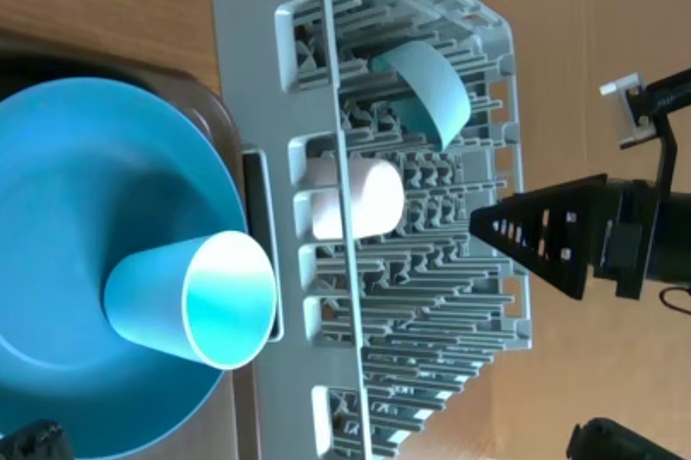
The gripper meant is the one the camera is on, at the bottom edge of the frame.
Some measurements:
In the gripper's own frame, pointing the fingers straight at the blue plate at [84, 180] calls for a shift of 5.5 inches left and 1.4 inches down.
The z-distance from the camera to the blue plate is 13.1 inches.
